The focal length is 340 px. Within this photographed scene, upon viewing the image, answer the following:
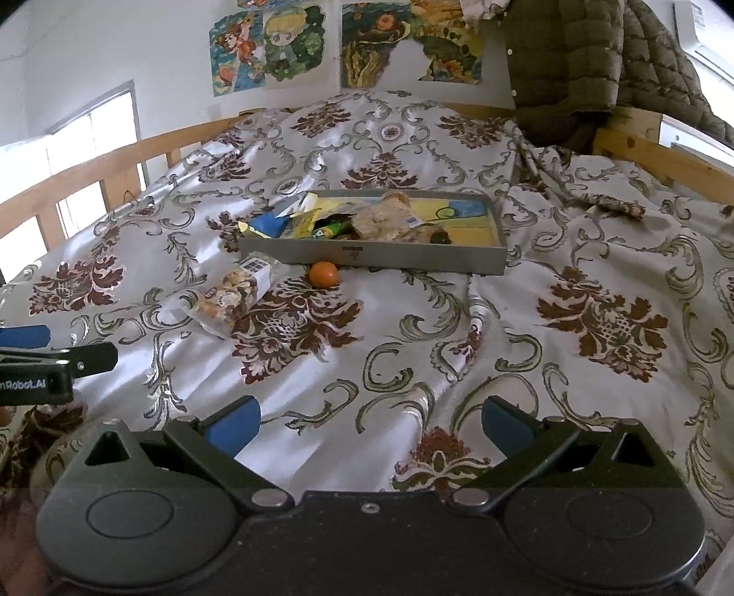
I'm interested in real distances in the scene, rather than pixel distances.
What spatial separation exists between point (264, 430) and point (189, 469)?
0.169 meters

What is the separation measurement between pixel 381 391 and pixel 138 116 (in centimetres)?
180.8

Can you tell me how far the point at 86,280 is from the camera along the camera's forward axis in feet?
1.125

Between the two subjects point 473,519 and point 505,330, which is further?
point 505,330

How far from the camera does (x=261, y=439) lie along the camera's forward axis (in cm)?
22.0

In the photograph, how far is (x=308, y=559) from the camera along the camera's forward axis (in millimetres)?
41

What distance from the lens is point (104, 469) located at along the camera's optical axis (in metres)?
0.051

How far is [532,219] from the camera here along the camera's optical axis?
1.600ft

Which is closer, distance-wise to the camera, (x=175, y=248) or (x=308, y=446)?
(x=308, y=446)

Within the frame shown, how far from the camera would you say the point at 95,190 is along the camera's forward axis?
53.5 cm

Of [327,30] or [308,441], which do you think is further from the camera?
[327,30]

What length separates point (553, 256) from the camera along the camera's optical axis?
40.6 cm

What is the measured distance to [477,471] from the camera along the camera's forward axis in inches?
7.81

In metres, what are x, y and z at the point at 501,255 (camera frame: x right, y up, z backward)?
(0.151, 0.071, -0.375)

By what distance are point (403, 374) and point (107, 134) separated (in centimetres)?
200.2

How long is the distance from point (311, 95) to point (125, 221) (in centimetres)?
101.9

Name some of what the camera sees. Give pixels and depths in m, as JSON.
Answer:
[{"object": "shallow grey tray", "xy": [367, 258], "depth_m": 0.413}, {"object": "small orange ball-shaped snack", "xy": [324, 274], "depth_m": 0.408}]

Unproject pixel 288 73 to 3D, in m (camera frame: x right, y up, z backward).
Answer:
(-0.328, 0.961, -1.077)
